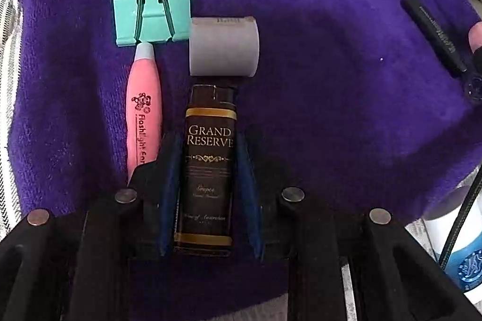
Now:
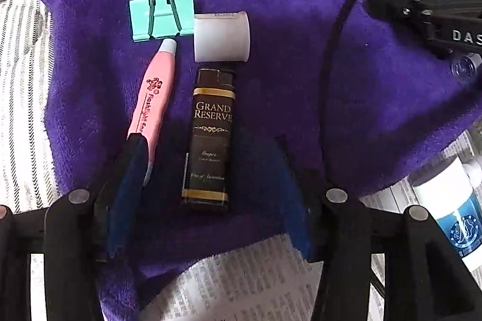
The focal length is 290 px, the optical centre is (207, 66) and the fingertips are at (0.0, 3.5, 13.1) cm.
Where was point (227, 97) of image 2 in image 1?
[227, 118]
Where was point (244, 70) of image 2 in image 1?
[246, 84]
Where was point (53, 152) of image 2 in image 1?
[21, 175]
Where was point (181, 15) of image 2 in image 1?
[175, 17]
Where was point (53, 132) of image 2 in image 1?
[21, 150]
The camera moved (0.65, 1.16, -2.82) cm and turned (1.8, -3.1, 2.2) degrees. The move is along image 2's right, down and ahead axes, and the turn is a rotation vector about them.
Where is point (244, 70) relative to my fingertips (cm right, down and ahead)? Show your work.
In image 1: (246, 84)
Lens distortion: small
Without the rotation = (246, 84) rotated by (-1.8, 3.1, -2.2) degrees = (263, 92)
Disparity in y = 92 - 70 = 22 px
Pixels from centre = 92 - 66 = 26 px
Depth = (focal length × move down - pixels from centre × move ahead) / disparity = (290 × 1.16 - 26 × (-2.82)) / 22 = (336.4 - (-73.32)) / 22 = 409.72 / 22 = 18.6 cm
Right of the camera = (x - centre x) × depth / focal length = (244 - 207) × 18.6 / 290 = 2.4 cm
Down from the camera = (y - centre y) × depth / focal length = (70 - 66) × 18.6 / 290 = 0.3 cm
From the fingertips = (right, down, depth) - fingertips = (2.4, 0.3, 18.6) - (0.0, 3.5, 13.1) = (2.4, -3.2, 5.5) cm
If I closed now, would that point be between the fingertips? no
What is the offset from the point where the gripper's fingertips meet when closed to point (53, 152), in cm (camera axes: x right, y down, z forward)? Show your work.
In image 1: (21, 175)
Lens distortion: too large to triangulate
Depth by eye ≈ 11.4 cm
Right of the camera ≈ -7.0 cm
Down from the camera ≈ 3.9 cm
From the fingertips = (right, down, depth) - fingertips = (-7.0, 3.9, 11.4) - (0.0, 3.5, 13.1) = (-7.0, 0.4, -1.7) cm
If I closed now, would that point be between the fingertips? no
